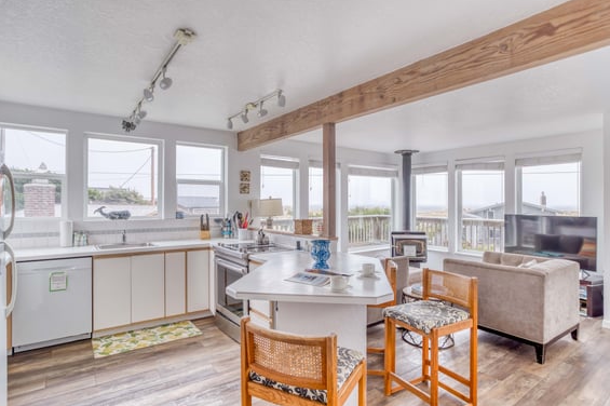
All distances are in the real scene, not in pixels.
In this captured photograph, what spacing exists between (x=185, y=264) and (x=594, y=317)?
5016 mm

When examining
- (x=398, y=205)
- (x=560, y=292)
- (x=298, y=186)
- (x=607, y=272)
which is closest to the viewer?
(x=560, y=292)

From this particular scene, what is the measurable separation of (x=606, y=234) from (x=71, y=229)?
5.96 m

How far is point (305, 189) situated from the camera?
218 inches

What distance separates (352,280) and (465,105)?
2557mm

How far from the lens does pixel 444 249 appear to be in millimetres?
6384

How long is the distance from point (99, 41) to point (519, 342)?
170 inches

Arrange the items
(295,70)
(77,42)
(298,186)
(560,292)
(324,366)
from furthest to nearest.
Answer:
1. (298,186)
2. (560,292)
3. (295,70)
4. (77,42)
5. (324,366)

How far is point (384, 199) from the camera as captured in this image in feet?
22.7

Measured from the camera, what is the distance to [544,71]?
2.60 m

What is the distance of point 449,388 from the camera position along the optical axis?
2.23 metres

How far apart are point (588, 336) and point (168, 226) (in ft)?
16.3

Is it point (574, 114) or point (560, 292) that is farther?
point (574, 114)

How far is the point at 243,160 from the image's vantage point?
4.83 m

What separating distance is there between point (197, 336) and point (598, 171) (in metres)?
5.64

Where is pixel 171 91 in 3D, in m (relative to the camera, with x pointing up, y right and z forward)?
(1.04, -1.25, 3.05)

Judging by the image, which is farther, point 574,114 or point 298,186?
point 298,186

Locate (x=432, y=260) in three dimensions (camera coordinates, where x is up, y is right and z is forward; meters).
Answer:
(-1.16, 2.56, 6.55)

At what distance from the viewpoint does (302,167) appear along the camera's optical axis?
5541 mm

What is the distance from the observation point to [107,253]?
3.32 metres

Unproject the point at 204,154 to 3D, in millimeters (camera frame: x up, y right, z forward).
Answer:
(682, -1429, 4640)

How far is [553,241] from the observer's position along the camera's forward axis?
14.9ft
